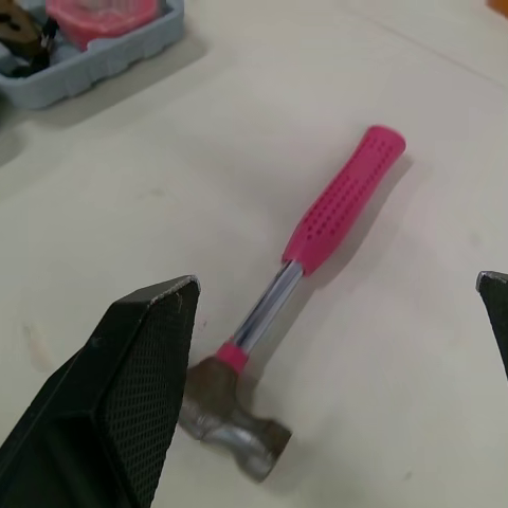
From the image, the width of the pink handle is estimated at 2.0 centimetres.
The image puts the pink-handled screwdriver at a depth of 14.2 centimetres.
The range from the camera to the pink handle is 19.3 centimetres.
